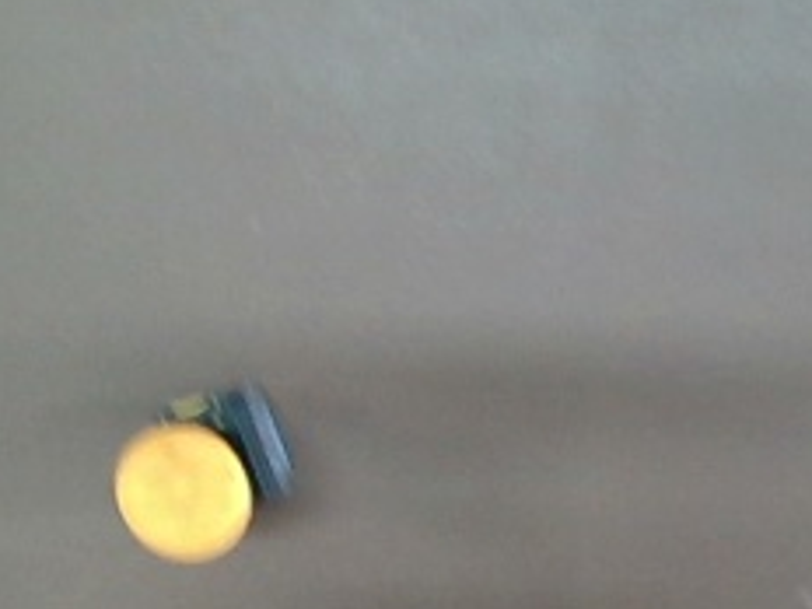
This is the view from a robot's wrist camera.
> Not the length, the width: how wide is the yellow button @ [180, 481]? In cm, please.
3.8 cm
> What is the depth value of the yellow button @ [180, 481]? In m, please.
0.389 m
